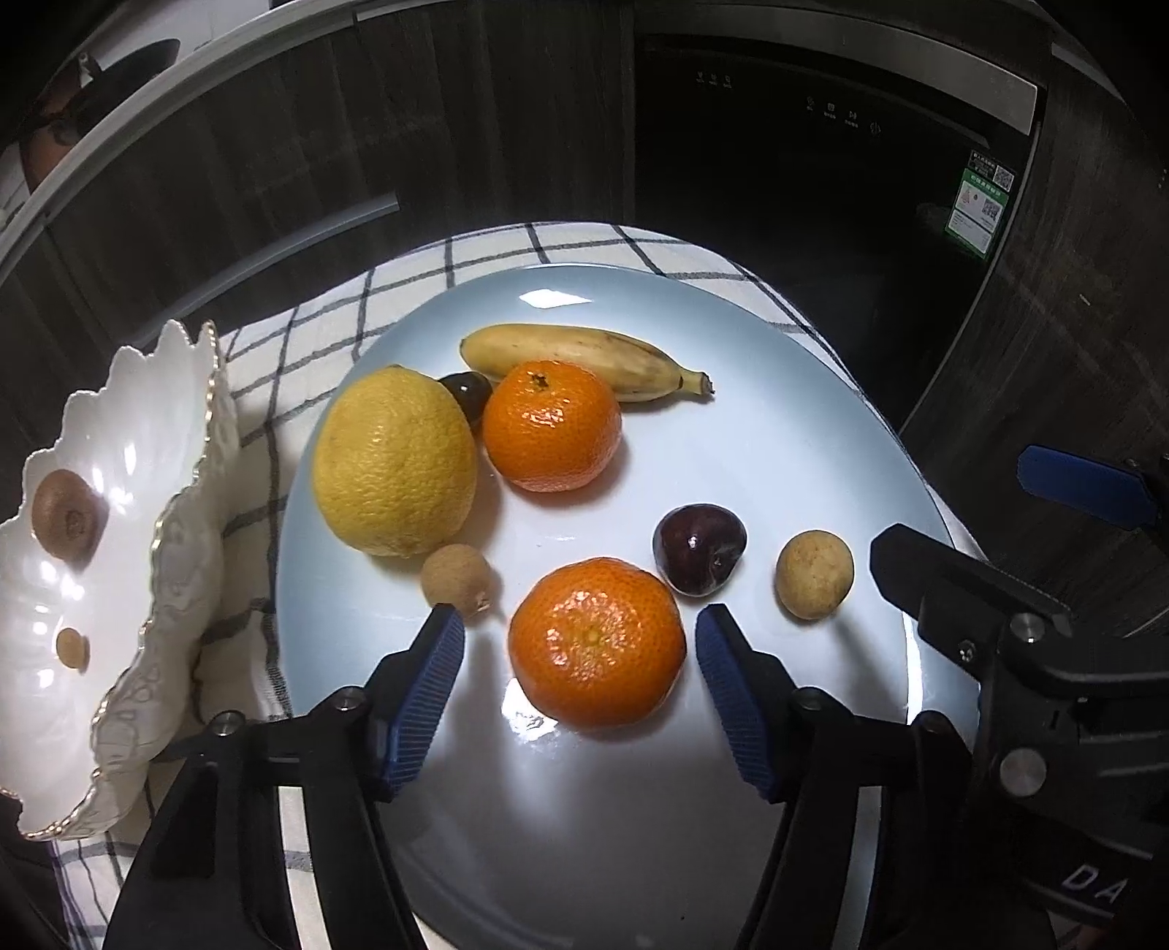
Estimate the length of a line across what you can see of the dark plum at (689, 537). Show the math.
True size: about 2.7 cm
Edge pixels: (666, 514), (729, 577)
Size in pixels = sqrt((729 - 666)^2 + (577 - 514)^2) = 89 px
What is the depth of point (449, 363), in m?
0.202
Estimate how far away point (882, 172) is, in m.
0.275
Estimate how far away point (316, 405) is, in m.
0.203
